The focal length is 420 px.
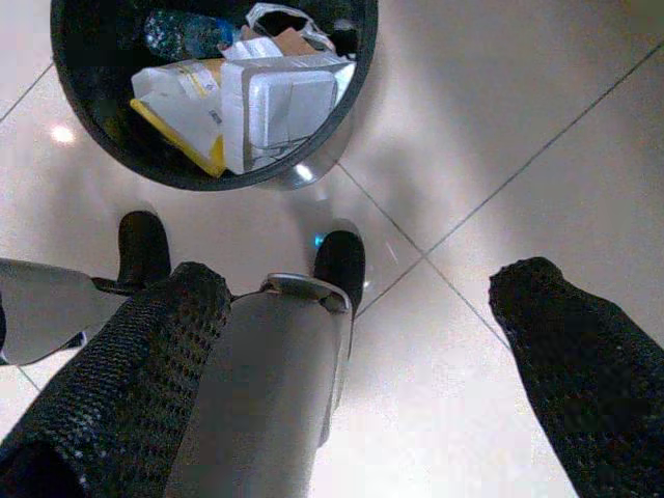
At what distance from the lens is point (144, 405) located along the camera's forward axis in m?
0.064

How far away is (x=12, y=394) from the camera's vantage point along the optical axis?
62.4cm

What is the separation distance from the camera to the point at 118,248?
58.8 cm

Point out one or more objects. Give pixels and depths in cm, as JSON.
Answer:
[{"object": "plastic bottle", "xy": [182, 31], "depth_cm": 43.6}, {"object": "white carton", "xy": [281, 109], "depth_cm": 41.5}]

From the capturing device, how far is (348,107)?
1.142 ft

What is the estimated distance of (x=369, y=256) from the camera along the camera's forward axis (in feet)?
1.850

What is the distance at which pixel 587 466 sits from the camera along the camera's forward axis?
0.068 meters

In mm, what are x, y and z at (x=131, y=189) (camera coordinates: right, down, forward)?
(-280, -75, 582)

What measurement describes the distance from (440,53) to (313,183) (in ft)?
0.754

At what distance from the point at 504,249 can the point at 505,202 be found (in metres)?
0.061

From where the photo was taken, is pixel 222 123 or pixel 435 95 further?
pixel 435 95

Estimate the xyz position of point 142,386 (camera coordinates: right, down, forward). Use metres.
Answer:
(-0.029, 0.022, 0.064)

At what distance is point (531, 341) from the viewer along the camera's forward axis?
3.31 inches

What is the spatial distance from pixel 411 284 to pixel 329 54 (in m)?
0.304

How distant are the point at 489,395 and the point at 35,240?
2.222 ft

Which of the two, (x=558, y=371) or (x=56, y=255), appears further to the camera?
(x=56, y=255)

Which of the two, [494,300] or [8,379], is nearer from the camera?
[494,300]

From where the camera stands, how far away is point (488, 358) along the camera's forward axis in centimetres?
55.5
